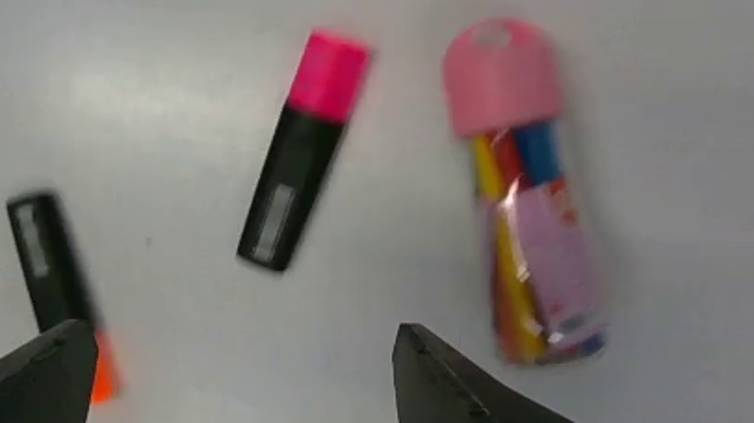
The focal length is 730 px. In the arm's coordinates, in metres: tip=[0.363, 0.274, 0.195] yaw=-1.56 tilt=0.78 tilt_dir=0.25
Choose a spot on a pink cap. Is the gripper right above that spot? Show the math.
Pink cap: pixel (502, 84)
Spot straight below the gripper: (353, 243)
Gap right in the picture ≈ 0.059 m
Gap up in the picture ≈ 0.064 m
Picture right, in the arm's axes = (cos(yaw), sin(yaw)) = (cos(-1.56), sin(-1.56)) = (0.011, -1.000)
Picture up, in the arm's axes = (-sin(yaw), cos(yaw)) = (1.000, 0.011)
Move = gap right × picture right + gap up × picture up = 0.059 × (0.011, -1.000) + 0.064 × (1.000, 0.011) = (0.065, -0.058) m
Goal = tip + move = (0.363, 0.274) + (0.065, -0.058) = (0.428, 0.216) m
Distance to move = √(0.065² + (-0.058)²) = 0.087 m
Lined up (within 0.02 m)? 0.087 ≥ 0.02, so no
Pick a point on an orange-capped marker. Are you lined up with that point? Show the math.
Orange-capped marker: pixel (56, 284)
Spot straight below the gripper: (353, 243)
Gap right in the picture ≈ -0.137 m
Gap up in the picture ≈ -0.021 m
Picture right, in the arm's axes = (cos(yaw), sin(yaw)) = (cos(-1.56), sin(-1.56)) = (0.011, -1.000)
Picture up, in the arm's axes = (-sin(yaw), cos(yaw)) = (1.000, 0.011)
Move = gap right × picture right + gap up × picture up = -0.137 × (0.011, -1.000) + (-0.021) × (1.000, 0.011) = (-0.023, 0.137) m
Goal = tip + move = (0.363, 0.274) + (-0.023, 0.137) = (0.340, 0.411) m
Distance to move = √((-0.023)² + 0.137²) = 0.139 m
Lined up (within 0.02 m)? 0.139 ≥ 0.02, so no
